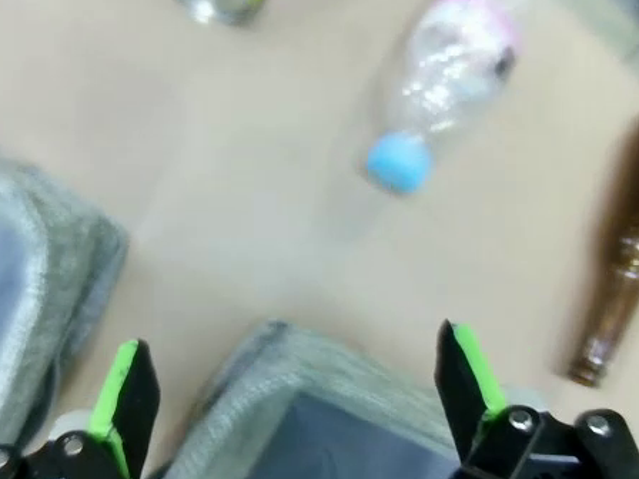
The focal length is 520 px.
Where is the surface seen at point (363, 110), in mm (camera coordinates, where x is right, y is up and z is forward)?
(26, 74, 295)

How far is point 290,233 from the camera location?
0.931 ft

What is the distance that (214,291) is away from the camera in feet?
0.901

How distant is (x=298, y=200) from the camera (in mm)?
286

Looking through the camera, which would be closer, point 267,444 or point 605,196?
point 267,444

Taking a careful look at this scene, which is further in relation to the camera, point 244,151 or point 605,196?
point 605,196

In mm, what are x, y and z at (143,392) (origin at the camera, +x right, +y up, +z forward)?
(-45, -40, 126)

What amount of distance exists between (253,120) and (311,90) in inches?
1.51

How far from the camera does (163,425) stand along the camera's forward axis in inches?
10.42

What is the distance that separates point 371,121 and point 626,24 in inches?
62.45

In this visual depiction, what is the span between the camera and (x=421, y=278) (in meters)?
0.297

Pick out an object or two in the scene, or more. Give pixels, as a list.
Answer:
- clear plastic bottle (447, 74)

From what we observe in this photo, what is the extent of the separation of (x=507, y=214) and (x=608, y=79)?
14.3 cm

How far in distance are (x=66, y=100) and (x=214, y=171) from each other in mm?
96

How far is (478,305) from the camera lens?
303mm

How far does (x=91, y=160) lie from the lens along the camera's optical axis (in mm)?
265

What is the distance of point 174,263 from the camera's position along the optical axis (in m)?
0.271

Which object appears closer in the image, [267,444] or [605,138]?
[267,444]
